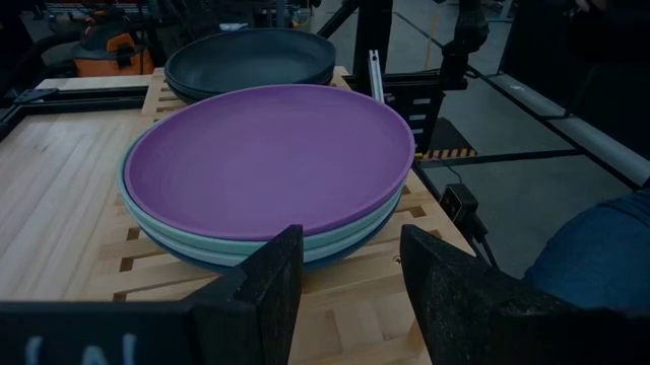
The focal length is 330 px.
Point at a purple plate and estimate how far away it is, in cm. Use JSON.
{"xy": [276, 156], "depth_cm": 27.7}
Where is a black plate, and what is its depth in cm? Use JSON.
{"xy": [234, 61], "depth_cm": 44.6}
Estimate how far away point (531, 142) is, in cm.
211.9
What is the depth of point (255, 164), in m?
0.270
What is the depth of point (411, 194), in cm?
29.4
